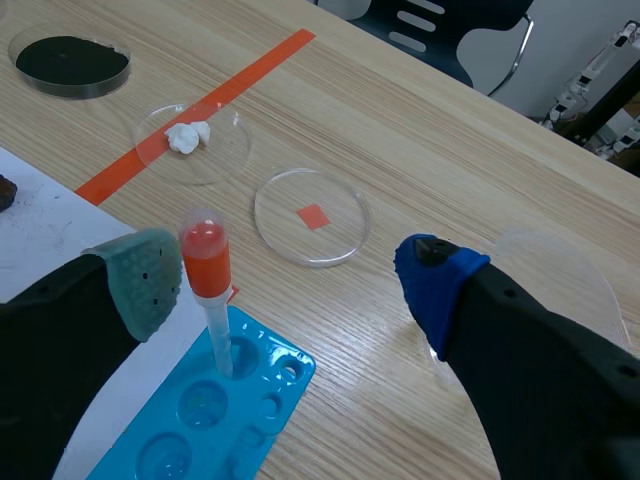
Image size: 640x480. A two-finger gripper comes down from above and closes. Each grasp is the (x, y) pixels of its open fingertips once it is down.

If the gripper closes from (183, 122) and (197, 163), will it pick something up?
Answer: Yes

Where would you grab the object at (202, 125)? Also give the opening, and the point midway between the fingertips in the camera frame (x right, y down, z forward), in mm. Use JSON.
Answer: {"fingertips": [[157, 114], [217, 168]], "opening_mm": 74, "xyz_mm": [-113, -79, 316]}

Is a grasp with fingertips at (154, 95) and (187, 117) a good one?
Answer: No

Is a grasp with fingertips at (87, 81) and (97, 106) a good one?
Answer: Yes

